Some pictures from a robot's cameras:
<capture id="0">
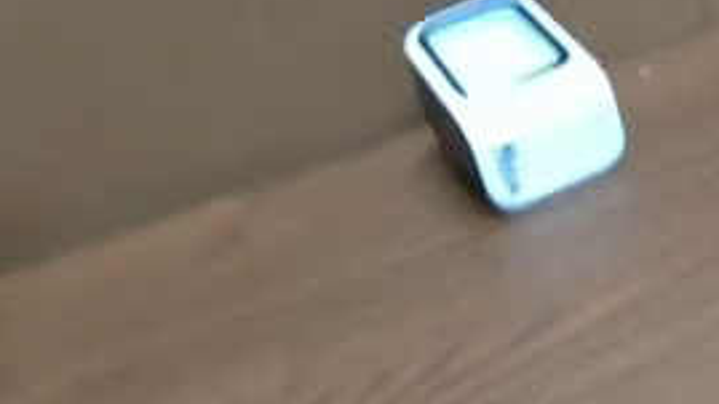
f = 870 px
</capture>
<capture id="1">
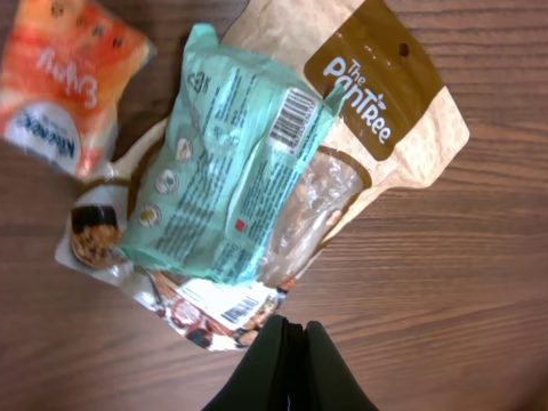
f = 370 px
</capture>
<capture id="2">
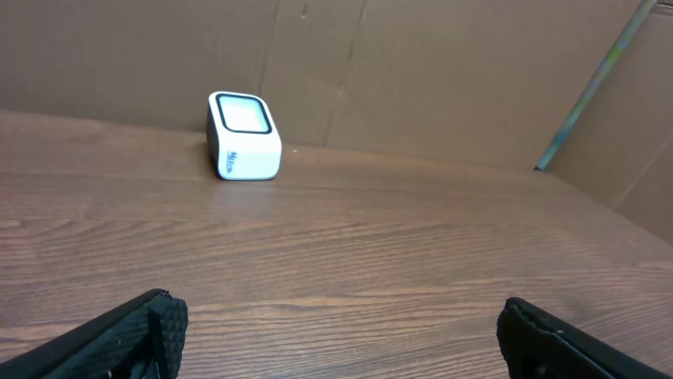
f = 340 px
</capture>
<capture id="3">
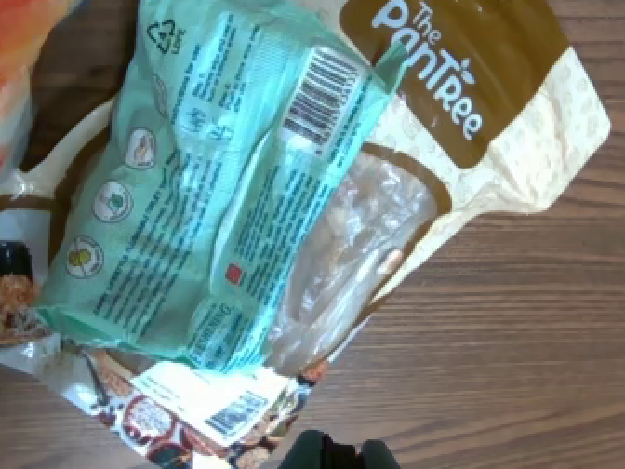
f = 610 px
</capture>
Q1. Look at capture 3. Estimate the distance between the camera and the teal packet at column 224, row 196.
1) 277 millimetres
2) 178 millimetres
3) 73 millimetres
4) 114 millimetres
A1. 2

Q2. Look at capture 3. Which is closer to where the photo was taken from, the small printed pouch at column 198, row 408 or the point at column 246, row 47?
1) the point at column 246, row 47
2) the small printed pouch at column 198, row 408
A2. 1

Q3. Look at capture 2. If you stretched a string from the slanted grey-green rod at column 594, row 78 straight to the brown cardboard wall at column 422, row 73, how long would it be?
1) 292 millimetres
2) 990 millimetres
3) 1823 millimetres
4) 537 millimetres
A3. 4

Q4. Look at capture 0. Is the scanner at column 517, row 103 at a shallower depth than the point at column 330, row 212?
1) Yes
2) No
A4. 1

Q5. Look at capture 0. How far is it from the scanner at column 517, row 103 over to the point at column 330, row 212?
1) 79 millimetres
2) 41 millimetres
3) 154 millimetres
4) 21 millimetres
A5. 3

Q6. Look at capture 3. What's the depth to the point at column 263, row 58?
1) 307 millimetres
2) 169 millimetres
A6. 2

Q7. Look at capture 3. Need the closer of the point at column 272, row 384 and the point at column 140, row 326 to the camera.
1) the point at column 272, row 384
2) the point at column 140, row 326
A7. 2

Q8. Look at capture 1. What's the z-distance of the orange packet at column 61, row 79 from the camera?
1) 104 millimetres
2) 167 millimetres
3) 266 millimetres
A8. 2

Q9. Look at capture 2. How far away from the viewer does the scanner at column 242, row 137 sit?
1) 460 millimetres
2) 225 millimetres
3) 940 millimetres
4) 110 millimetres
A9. 1

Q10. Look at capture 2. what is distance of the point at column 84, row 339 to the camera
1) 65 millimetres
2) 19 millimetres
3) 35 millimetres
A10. 1

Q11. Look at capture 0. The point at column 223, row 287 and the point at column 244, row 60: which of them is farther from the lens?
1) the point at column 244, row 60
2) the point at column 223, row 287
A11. 1

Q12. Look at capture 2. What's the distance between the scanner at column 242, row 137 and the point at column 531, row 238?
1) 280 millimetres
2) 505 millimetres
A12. 2

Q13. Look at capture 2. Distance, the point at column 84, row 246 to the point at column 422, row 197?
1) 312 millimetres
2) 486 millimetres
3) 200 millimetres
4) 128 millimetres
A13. 2

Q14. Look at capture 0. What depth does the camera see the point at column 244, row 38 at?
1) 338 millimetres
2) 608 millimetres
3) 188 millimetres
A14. 2

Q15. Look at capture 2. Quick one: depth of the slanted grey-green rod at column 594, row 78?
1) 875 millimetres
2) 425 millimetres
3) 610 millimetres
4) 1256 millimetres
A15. 1

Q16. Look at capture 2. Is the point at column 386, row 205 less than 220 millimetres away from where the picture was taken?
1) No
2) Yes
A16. 1

